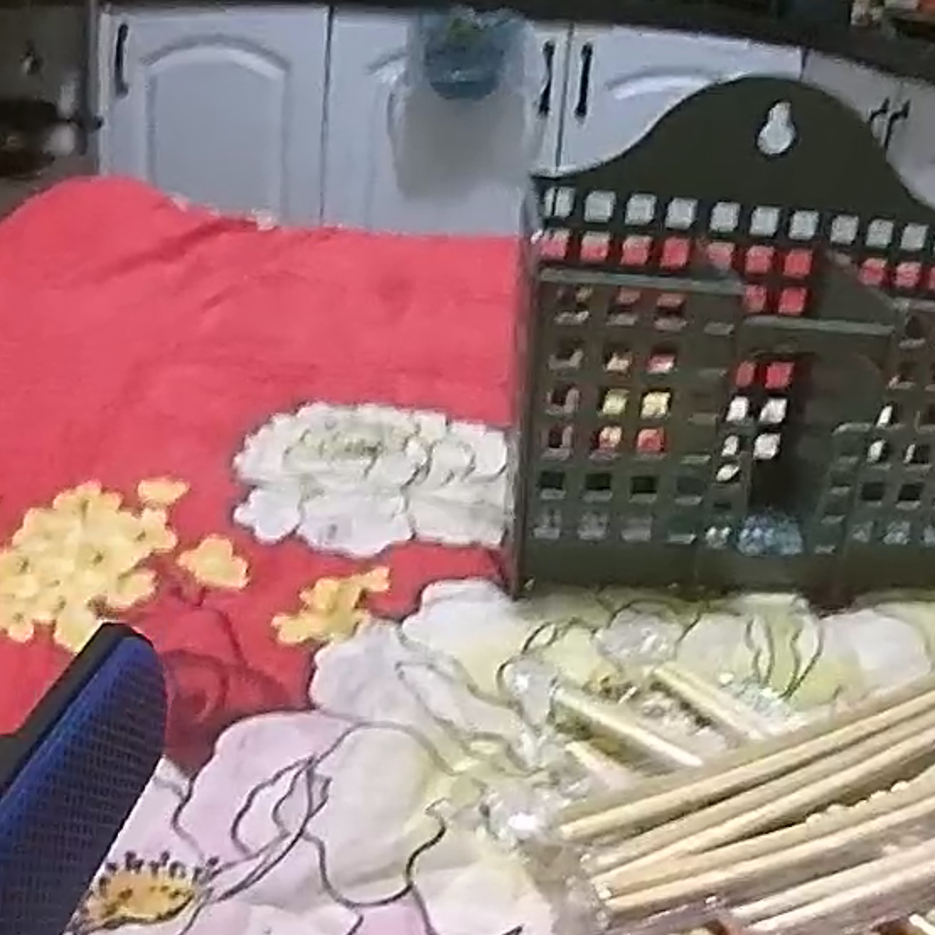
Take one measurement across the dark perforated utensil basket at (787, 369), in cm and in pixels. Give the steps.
Actual size: about 17.5 cm
Edge pixels: (779, 589), (807, 86)
Size in the image = sqrt((807 - 779)^2 + (589 - 86)^2) = 504 px
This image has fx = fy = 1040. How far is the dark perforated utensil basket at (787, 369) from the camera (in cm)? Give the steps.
Depth = focal length * actual size / size in the image = 1040 * 17.5 / 504 = 36.1 cm
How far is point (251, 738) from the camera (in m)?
0.244
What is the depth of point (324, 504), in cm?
36.1
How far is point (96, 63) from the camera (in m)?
1.640
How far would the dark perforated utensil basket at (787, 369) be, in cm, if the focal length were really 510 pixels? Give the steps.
Depth = focal length * actual size / size in the image = 510 * 17.5 / 504 = 17.7 cm
